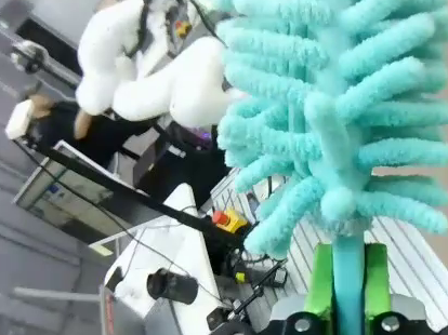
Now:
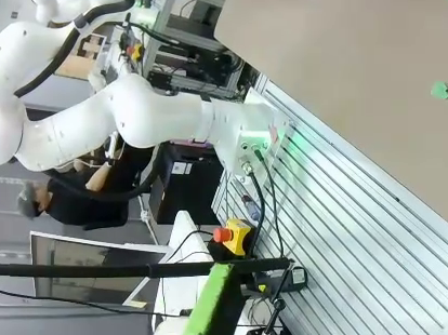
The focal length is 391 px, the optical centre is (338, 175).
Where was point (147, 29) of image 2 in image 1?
[202, 13]
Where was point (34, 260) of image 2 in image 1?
[46, 168]
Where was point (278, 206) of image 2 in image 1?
hidden
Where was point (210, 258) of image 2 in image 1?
[200, 234]
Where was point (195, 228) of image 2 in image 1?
[194, 203]
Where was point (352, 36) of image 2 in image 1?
hidden
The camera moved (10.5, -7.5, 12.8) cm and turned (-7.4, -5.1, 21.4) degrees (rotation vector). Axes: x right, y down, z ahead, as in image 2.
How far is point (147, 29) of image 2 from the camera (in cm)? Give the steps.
In image 1: (202, 13)
Lens distortion: too large to triangulate
Depth ≈ 192.9 cm
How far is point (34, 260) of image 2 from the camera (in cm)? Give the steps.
In image 1: (46, 168)
Lens distortion: too large to triangulate
Depth ≈ 73.3 cm
